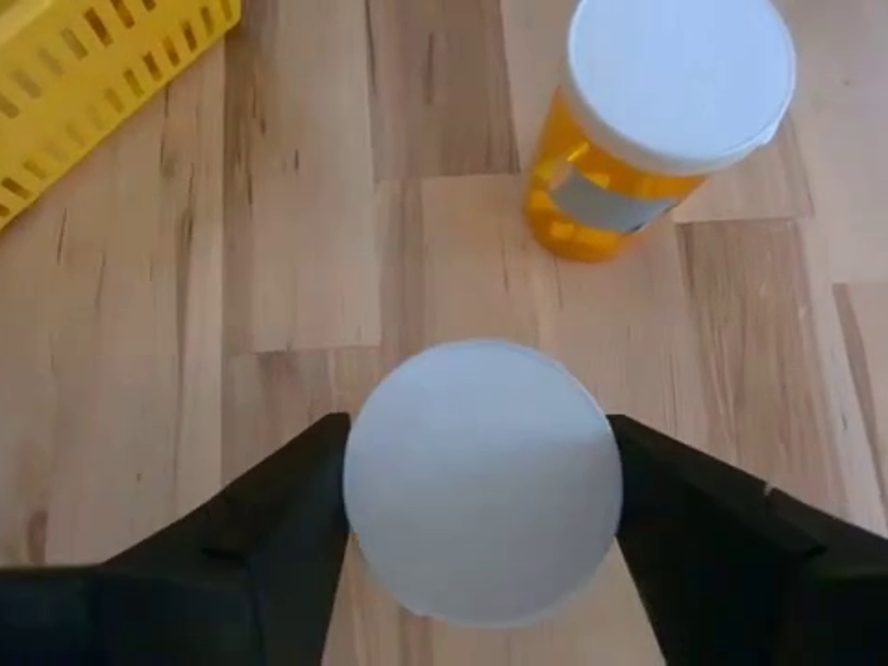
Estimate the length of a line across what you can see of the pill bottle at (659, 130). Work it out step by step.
Actual size: about 4.7 cm
Edge pixels: (542, 130), (776, 130)
Size in the image = 776 - 542 = 234 px
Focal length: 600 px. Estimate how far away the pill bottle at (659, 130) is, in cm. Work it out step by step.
Distance from the camera = focal length * actual size / size in the image = 600 * 4.7 / 234 = 12.1 cm
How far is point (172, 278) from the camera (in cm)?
16.8
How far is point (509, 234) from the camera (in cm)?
17.4
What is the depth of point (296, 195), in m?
0.175
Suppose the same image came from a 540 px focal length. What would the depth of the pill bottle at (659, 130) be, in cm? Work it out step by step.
Distance from the camera = focal length * actual size / size in the image = 540 * 4.7 / 234 = 10.8 cm
